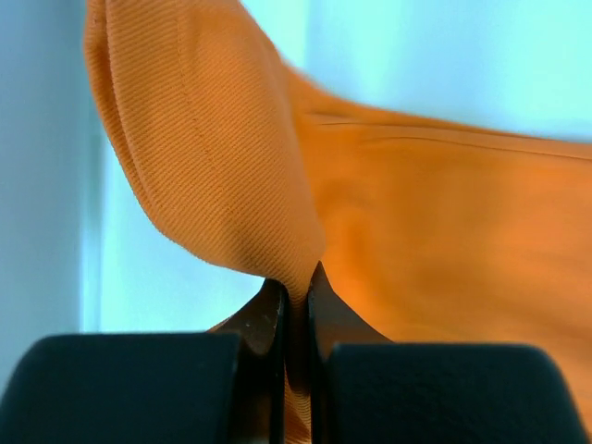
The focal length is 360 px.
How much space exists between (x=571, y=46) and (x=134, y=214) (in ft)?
1.313

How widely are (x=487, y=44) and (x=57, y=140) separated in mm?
403

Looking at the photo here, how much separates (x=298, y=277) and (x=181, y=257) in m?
0.254

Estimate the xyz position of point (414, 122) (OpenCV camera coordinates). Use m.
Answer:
(0.095, -0.085, 0.303)

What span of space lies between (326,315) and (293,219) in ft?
0.117

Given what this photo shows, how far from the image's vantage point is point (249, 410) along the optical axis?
0.151 feet

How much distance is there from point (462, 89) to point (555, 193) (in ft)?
0.367

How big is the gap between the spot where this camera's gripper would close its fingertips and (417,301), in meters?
0.197

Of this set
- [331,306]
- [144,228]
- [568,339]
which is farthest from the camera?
[144,228]

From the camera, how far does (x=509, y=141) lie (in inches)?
11.43

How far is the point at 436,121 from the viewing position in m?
0.299

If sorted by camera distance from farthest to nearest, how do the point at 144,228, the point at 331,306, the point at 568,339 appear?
the point at 144,228
the point at 568,339
the point at 331,306

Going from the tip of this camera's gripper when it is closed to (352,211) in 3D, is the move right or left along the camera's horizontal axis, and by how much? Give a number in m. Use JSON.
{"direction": "right", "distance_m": 0.047}

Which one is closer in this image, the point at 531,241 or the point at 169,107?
the point at 169,107

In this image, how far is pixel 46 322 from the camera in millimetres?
359

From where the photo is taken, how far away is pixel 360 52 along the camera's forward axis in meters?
0.307

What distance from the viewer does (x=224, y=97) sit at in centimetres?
11.5

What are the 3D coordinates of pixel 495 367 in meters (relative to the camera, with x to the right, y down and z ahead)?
(0.017, 0.013, 0.032)

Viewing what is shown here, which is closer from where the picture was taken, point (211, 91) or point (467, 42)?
point (211, 91)

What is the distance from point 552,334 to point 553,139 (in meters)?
0.159

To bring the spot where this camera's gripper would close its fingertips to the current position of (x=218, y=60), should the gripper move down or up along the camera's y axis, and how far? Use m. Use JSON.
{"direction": "up", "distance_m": 0.071}

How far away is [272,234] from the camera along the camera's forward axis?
0.363 feet

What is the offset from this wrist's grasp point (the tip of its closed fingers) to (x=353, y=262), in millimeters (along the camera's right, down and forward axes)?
(48, 16, 171)

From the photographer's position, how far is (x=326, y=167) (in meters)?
0.320

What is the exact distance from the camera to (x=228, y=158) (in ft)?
0.366

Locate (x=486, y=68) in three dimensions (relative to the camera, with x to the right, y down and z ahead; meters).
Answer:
(0.152, -0.127, 0.295)

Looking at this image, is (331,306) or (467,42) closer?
(331,306)
